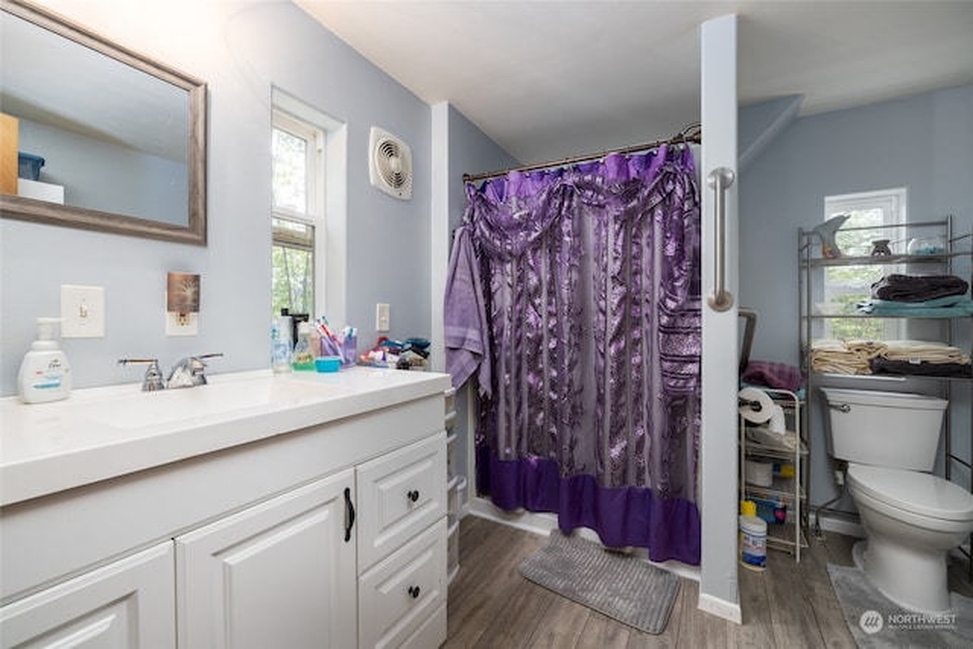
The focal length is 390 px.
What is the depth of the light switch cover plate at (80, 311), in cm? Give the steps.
Opposite edges: (81, 285), (81, 338)
Actual size ≈ 12.8 cm
Size in pixels = 338 − 285 = 53 px
Depth = focal length × actual size / size in pixels = 390 × 12.8 / 53 = 94.2 cm
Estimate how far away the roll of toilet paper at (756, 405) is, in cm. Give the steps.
Opposite edges: (757, 388), (757, 424)
Actual size ≈ 17.5 cm
Size in pixels = 424 − 388 = 36 px
Depth = focal length × actual size / size in pixels = 390 × 17.5 / 36 = 189.6 cm
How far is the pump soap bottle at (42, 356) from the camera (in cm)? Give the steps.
Opposite edges: (45, 317), (44, 403)
Actual size ≈ 18.9 cm
Size in pixels = √((45 − 44)² + (403 − 317)²) = 86 px
Depth = focal length × actual size / size in pixels = 390 × 18.9 / 86 = 85.7 cm
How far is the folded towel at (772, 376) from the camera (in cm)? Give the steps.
Opposite edges: (743, 371), (804, 379)
Actual size ≈ 32.0 cm
Size in pixels = √((804 − 743)² + (379 − 371)²) = 62 px
Depth = focal length × actual size / size in pixels = 390 × 32.0 / 62 = 201.3 cm
